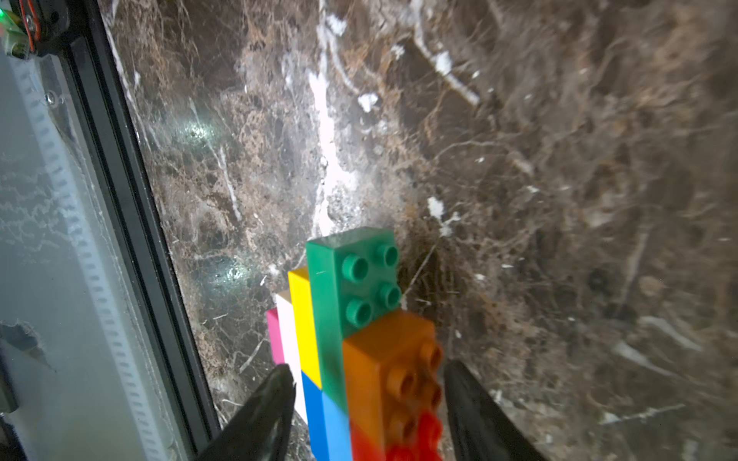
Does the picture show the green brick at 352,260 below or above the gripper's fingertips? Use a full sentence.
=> The green brick at 352,260 appears above the gripper's fingertips in the picture.
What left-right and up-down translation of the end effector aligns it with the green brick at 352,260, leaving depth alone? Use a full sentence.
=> Along its own axes, the gripper should go toward the green brick at 352,260 by 6 millimetres to the left and 38 millimetres up.
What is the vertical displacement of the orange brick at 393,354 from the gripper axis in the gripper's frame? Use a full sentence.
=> In the gripper's frame, the orange brick at 393,354 sits relative to its pointing line, up or down, at 16 millimetres up.
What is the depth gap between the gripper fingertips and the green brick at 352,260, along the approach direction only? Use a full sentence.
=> Along where the gripper points, the separation between its tips and the green brick at 352,260 is 14 millimetres.
